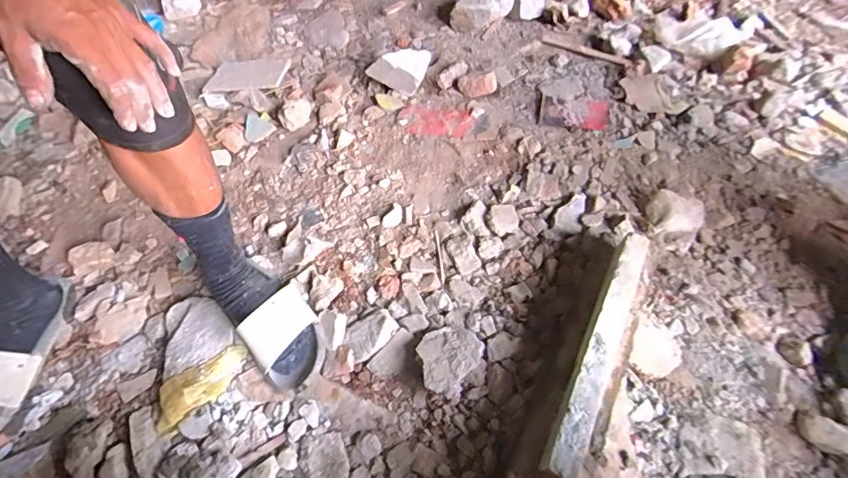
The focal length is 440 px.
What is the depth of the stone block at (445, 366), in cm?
64.6
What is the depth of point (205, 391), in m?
0.649
